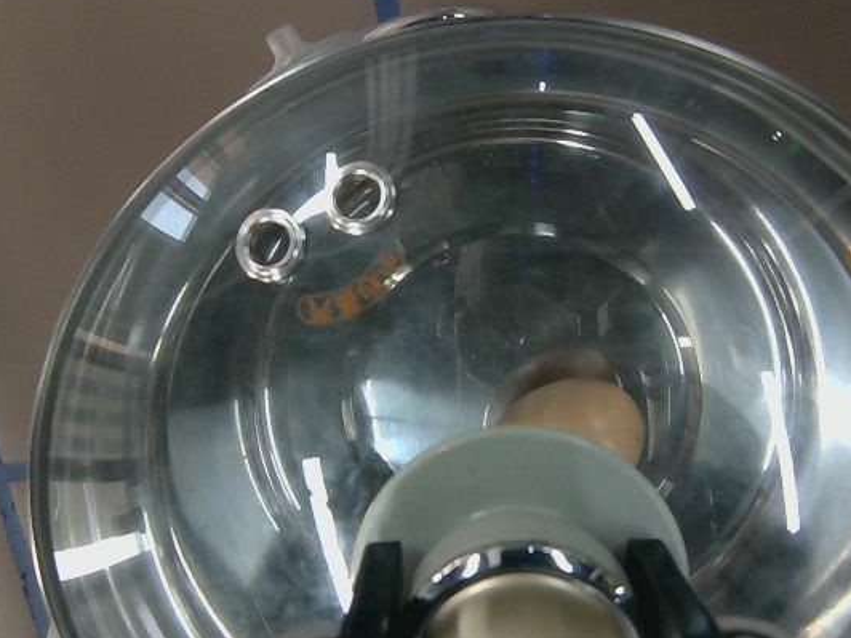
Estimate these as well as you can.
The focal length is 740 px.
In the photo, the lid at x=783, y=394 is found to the right of the gripper.
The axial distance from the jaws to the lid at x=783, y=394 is 0.072 meters.
